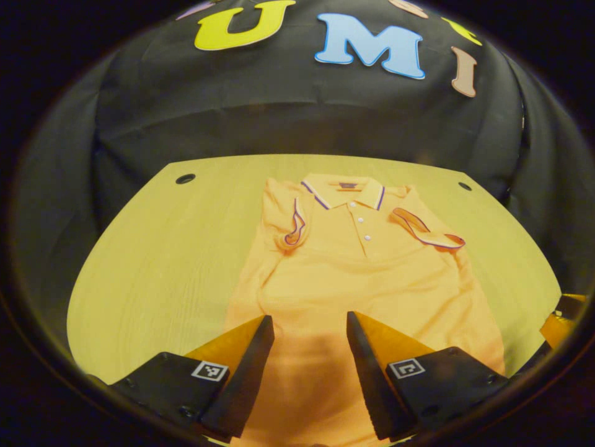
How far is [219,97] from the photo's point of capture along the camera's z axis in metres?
0.487

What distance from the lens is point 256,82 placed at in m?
0.462

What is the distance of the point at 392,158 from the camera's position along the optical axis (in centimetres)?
61.0

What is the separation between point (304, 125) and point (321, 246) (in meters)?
0.478

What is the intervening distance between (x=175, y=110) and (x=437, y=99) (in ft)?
3.024

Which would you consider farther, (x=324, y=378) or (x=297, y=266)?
(x=297, y=266)

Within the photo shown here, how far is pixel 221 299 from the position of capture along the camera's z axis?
21.9cm

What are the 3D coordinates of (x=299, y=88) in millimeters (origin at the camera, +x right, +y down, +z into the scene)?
(-1, -473, 479)

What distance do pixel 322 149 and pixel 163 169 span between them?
1.802ft

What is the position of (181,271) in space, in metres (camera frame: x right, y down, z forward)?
(-0.172, 0.078, 0.248)

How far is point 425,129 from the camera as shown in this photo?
517 millimetres

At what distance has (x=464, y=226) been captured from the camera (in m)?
0.330

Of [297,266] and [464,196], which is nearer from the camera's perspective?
[297,266]

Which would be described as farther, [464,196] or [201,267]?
[464,196]

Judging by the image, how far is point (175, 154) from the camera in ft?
1.964

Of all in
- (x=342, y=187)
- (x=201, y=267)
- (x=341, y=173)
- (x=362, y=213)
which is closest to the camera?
(x=201, y=267)

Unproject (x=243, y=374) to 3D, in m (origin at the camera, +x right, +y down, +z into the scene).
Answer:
(-0.026, 0.078, 0.063)

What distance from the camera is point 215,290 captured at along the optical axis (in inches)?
9.01

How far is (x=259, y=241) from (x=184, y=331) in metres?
0.180

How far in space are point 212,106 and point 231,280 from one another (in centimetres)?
62.0

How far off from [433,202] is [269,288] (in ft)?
1.410

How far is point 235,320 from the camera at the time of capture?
0.195 m

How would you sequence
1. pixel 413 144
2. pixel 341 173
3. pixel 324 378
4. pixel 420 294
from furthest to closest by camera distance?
pixel 413 144
pixel 341 173
pixel 420 294
pixel 324 378
